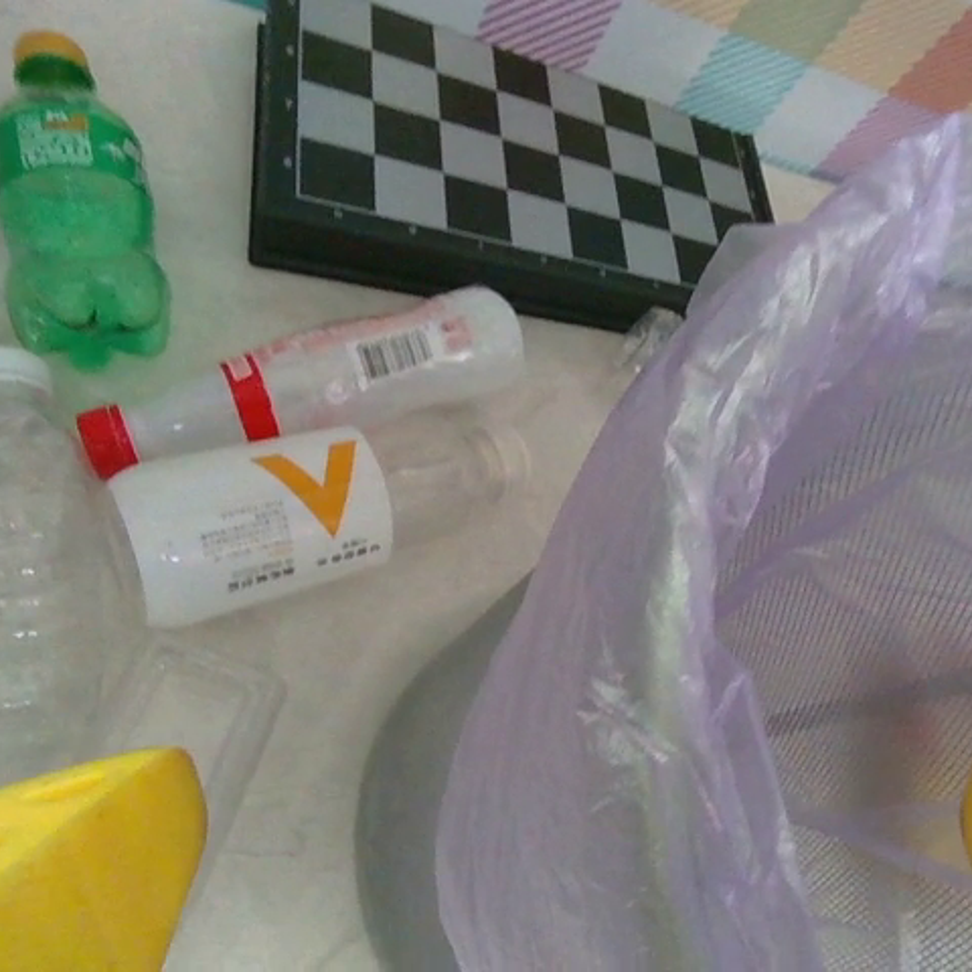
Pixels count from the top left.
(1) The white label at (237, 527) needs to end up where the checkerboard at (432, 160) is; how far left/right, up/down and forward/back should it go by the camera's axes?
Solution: Right: 0.046 m, up: 0.203 m and forward: 0.152 m
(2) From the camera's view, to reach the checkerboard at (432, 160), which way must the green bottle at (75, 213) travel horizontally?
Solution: Right
